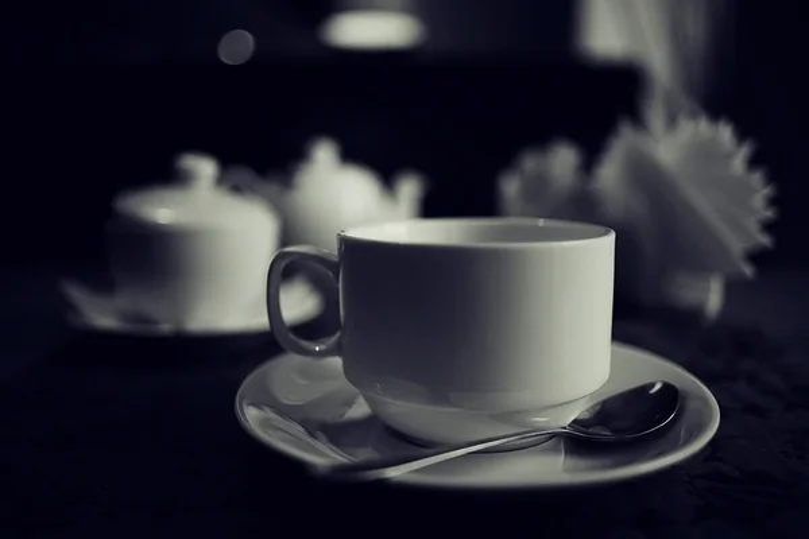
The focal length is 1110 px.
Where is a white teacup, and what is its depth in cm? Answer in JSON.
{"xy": [467, 321], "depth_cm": 33.2}
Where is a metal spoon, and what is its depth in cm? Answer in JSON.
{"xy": [587, 427], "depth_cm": 36.0}
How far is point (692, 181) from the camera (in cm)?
55.2
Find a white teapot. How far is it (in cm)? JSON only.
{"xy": [333, 196], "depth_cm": 68.8}
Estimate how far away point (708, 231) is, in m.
0.531
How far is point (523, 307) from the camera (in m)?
0.333
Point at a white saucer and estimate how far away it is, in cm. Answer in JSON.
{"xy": [503, 469], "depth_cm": 32.8}
